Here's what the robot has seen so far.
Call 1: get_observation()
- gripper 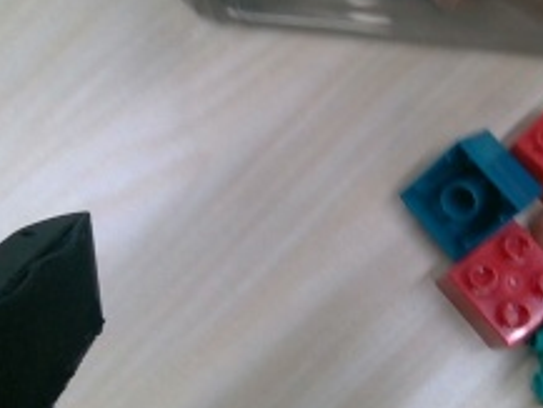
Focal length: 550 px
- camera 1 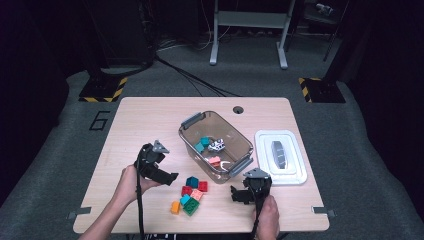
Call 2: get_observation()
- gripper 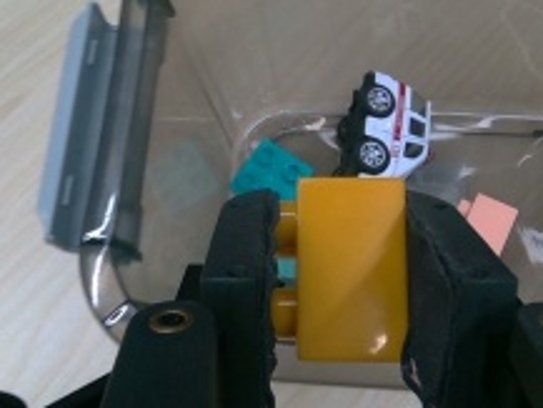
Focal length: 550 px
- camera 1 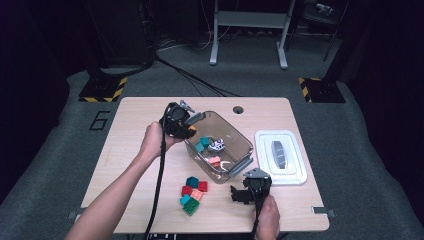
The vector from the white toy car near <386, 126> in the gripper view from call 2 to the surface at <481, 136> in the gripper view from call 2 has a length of 7.4cm.
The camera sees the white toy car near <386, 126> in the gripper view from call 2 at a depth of 25.0cm.
